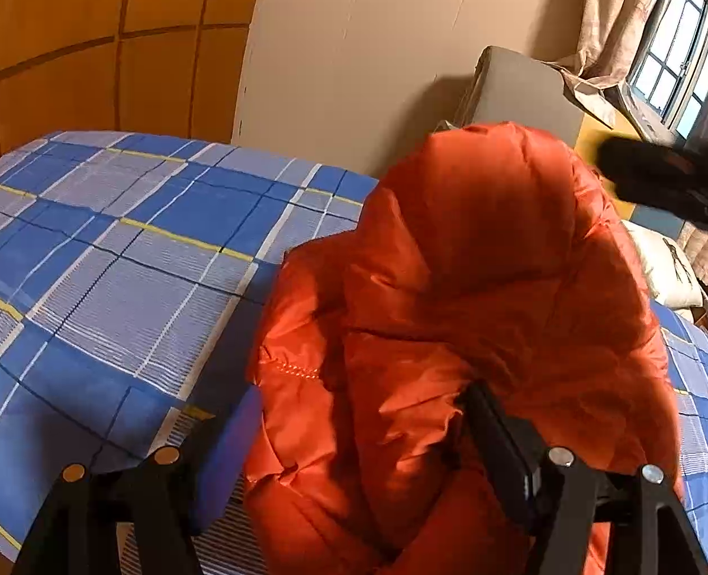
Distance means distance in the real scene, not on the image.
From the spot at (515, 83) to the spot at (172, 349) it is 1182 mm.
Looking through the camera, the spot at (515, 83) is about 904 mm away.
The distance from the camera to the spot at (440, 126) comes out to 1111 mm.
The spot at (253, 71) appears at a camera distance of 1275 mm.
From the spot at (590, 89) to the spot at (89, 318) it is 1429 mm.
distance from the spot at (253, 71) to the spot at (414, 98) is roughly 708 mm
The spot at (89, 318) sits 224 mm from the camera.
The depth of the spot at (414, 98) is 1269 mm.
